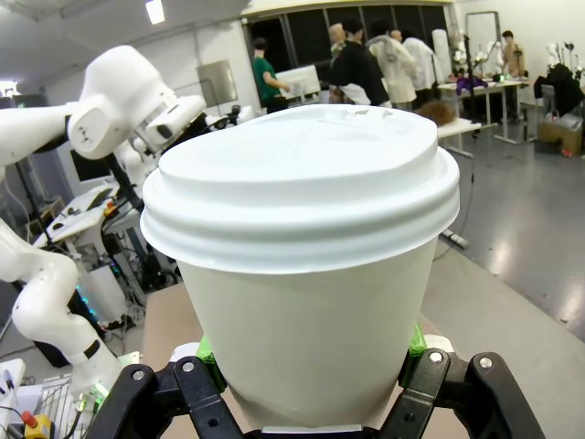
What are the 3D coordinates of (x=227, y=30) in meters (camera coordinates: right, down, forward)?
(-1.281, -3.816, 5.622)

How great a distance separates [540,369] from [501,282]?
71.0cm

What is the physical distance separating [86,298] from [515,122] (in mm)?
6198

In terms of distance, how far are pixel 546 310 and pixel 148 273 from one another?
259.8 cm

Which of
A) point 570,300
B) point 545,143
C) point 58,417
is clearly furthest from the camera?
point 545,143

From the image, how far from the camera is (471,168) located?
3355 millimetres

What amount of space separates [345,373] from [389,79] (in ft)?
11.484

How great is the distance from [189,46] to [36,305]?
6.267 metres

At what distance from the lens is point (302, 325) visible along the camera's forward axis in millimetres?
76

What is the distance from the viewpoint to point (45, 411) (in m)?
0.689

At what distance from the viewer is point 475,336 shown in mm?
1508

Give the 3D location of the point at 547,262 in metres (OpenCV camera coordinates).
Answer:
(1.734, 0.240, 1.780)

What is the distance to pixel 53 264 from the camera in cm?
62.2

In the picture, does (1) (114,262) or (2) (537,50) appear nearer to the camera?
(1) (114,262)

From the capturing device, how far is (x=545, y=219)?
7.145ft

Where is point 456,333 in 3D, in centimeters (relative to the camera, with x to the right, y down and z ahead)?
(87.4, 56.9, 156.8)

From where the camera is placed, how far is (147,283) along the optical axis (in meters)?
2.211

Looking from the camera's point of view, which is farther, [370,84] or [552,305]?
[370,84]

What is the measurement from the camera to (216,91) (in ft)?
19.508

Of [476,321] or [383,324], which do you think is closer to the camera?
[383,324]

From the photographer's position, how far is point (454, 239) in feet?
7.543

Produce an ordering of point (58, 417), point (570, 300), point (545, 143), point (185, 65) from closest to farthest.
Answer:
point (58, 417)
point (570, 300)
point (545, 143)
point (185, 65)

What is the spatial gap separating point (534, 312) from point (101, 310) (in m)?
2.834
